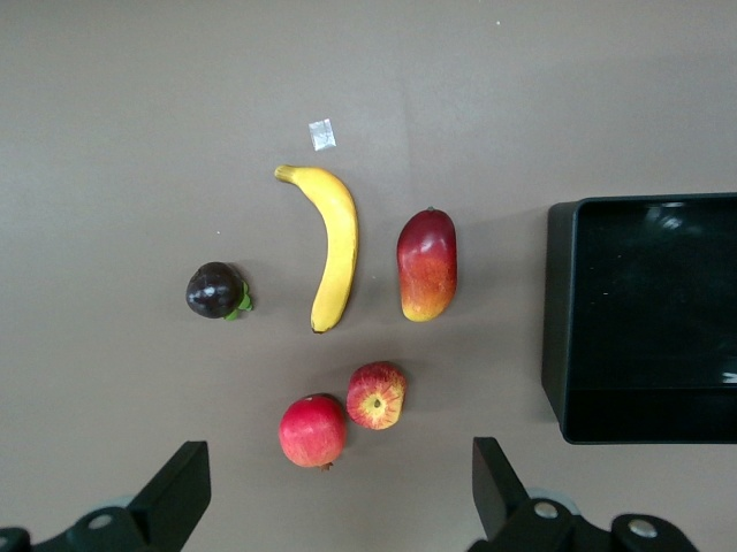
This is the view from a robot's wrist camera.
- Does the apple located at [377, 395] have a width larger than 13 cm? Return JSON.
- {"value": false}
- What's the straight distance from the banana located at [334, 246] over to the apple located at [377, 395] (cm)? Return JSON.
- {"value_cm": 16.4}
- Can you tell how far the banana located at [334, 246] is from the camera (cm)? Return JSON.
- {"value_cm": 47.4}
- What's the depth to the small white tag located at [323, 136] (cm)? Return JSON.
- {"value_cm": 48.5}
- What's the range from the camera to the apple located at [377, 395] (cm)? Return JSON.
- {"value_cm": 47.6}
